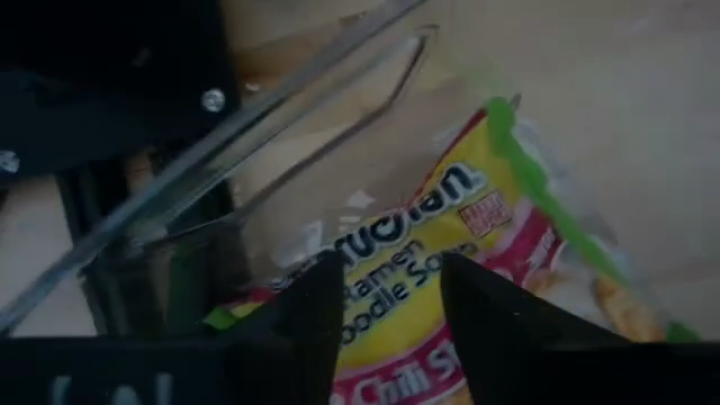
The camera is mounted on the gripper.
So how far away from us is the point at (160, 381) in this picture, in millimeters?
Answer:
35 millimeters
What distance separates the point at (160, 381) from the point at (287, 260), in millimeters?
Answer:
146 millimeters
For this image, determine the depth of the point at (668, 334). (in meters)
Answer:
0.151 meters
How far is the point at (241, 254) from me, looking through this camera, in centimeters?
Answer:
18.3 centimeters
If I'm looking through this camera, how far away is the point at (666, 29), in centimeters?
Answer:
14.3 centimeters
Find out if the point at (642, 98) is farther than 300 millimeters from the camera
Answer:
no
